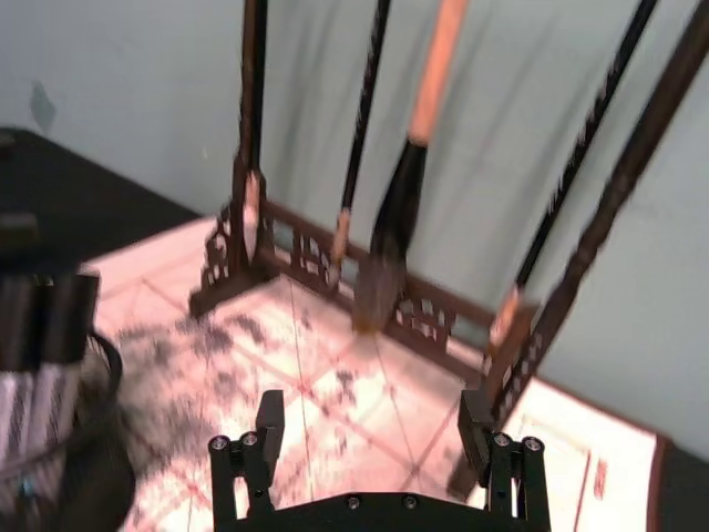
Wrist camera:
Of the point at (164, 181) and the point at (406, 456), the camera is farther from the point at (164, 181).
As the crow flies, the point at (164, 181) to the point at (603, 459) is 55.7 cm.
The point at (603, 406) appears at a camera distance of 37.5 cm.
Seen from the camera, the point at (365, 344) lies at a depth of 41.4 cm.
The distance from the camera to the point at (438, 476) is 31.5 cm.
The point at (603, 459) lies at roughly 34.7 cm from the camera.
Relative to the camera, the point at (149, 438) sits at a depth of 30.1 cm.
